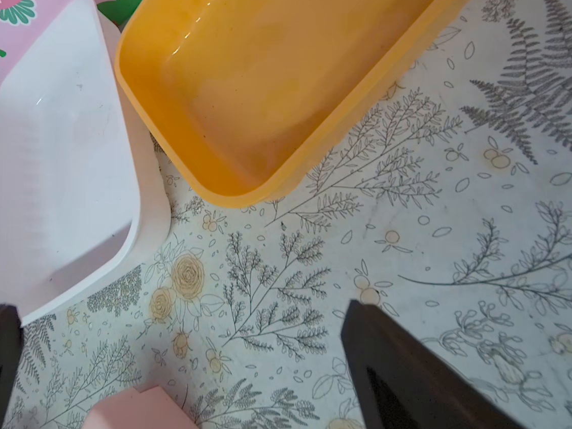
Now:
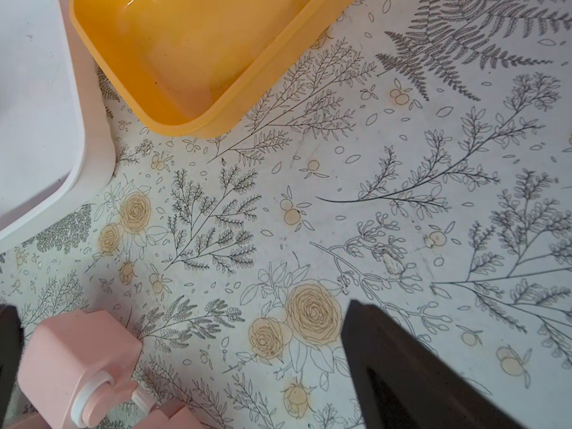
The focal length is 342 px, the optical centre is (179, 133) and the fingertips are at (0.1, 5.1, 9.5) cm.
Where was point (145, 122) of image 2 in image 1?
[197, 190]
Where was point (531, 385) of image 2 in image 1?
out of view
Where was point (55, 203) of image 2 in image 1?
[115, 267]
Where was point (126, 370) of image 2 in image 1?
out of view
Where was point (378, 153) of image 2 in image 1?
[475, 227]
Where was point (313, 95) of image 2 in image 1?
[386, 153]
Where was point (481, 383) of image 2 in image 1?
out of view
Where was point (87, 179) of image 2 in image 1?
[144, 242]
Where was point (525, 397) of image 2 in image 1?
out of view
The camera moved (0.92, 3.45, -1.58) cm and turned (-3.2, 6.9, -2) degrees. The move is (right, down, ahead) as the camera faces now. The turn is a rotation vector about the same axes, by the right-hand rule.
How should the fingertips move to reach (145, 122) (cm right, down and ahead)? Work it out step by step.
In image 1: (197, 190)
Lens distortion: small, but non-square pixels can throw off triangulation
Depth by eye ≈ 27.9 cm
Right of the camera = (x − centre x) × depth / focal length = (145 − 179) × 27.9 / 342 = -2.8 cm
Down from the camera = (y − centre y) × depth / focal length = (122 − 133) × 27.9 / 342 = -0.9 cm
From the fingertips = (right, down, depth) − fingertips = (-2.8, -0.9, 27.9) − (0.1, 5.1, 9.5) = (-2.9, -6.0, 18.4) cm
Is that point where the fingertips would close? no
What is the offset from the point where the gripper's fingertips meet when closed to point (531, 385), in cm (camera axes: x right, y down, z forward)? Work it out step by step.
In image 1: out of view, so can't triangulate
Depth by eye ≈ 19.0 cm
Right of the camera ≈ 19.6 cm
Down from the camera ≈ 13.1 cm
From the fingertips = (right, down, depth) − fingertips = (19.6, 13.1, 19.0) − (0.1, 5.1, 9.5) = (19.5, 8.0, 9.5) cm
Is that point where the fingertips would close? no
